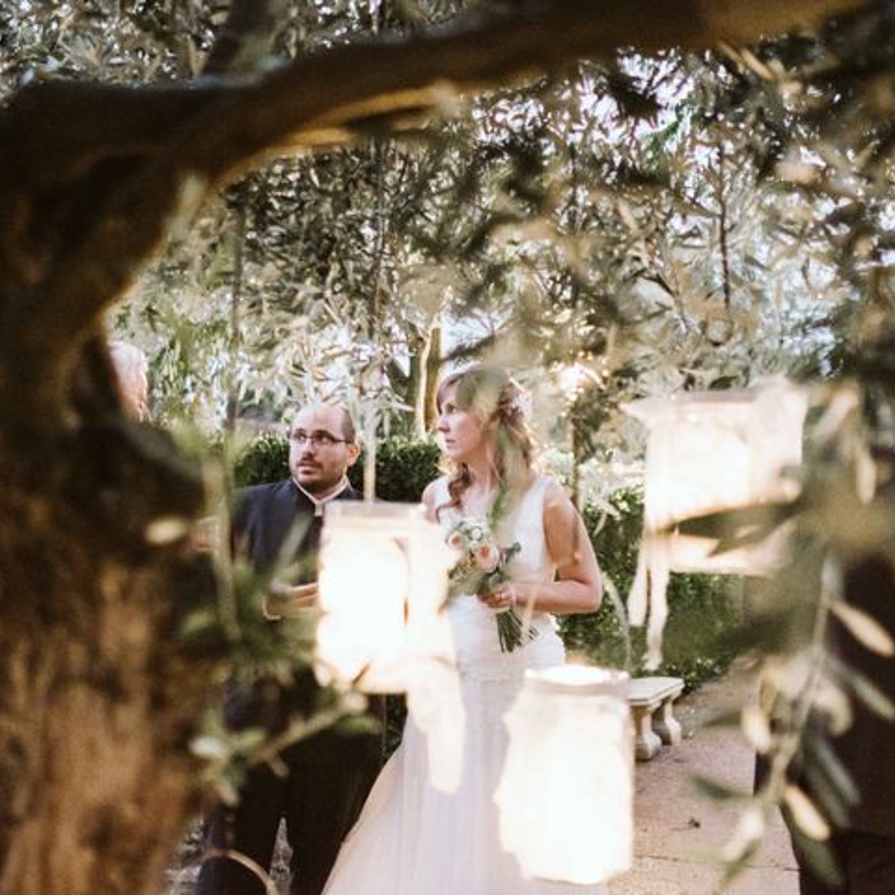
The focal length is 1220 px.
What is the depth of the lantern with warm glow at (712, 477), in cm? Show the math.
Endpoints: (644, 397), (652, 668)
Actual size ≈ 36.1 cm
Size in pixels = √((652 − 644)² + (668 − 397)²) = 271 px
Distance from the camera = focal length × actual size ÷ size in pixels = 1220 × 36.1 ÷ 271 = 162.5 cm
